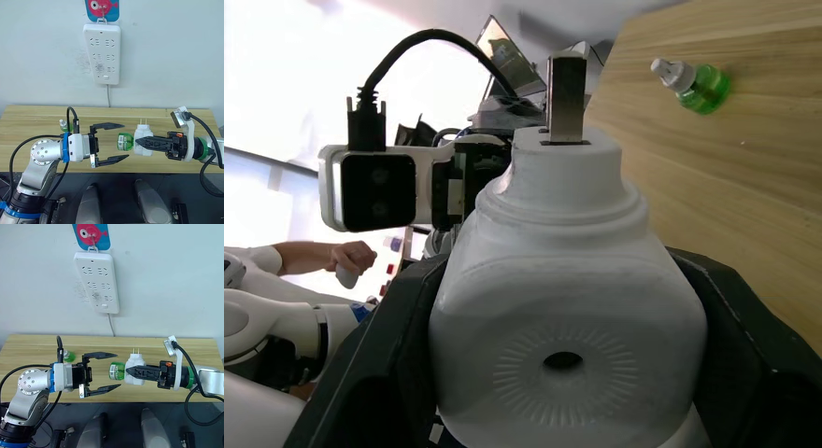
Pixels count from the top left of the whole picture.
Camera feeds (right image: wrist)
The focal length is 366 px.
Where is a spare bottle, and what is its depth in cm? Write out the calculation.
Pixel: (691, 84)
Endpoints: (653, 64), (725, 100)
Size in the image = √((725 - 653)² + (100 - 64)²) = 80 px
Actual size ≈ 8.2 cm
Distance = focal length · actual size / size in the image = 366 · 8.2 / 80 = 37.5 cm
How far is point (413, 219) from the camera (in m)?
0.20
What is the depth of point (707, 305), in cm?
7.2
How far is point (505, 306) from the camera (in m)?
0.07
